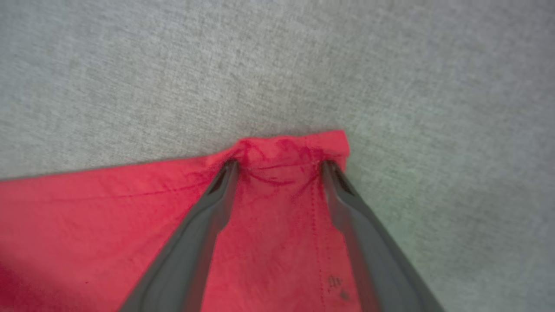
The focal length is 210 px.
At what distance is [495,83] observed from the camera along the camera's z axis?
86 millimetres

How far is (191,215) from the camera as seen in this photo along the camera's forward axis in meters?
0.071

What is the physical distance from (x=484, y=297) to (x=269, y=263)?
118 mm

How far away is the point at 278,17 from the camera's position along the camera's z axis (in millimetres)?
83

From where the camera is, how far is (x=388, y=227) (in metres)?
0.099

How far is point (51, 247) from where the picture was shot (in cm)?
10.8

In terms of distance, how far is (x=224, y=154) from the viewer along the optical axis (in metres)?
0.094

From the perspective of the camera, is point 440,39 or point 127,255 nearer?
point 440,39

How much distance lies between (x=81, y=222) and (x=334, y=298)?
13.8 cm

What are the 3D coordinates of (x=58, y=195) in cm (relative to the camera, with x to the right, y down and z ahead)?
(-10.9, 2.0, 10.2)

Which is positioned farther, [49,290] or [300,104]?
[49,290]

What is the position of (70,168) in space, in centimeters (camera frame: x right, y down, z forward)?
(-9.9, 0.7, 9.9)

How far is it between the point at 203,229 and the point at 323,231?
6.1 centimetres

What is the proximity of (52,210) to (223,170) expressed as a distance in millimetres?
95

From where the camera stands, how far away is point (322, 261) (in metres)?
0.108

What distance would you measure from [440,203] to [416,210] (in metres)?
0.011

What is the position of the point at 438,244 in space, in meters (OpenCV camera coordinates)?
(0.079, 0.044, 0.101)

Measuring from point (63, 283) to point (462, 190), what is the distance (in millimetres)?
213

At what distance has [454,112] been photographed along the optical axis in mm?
88

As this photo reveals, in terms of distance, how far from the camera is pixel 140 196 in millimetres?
101
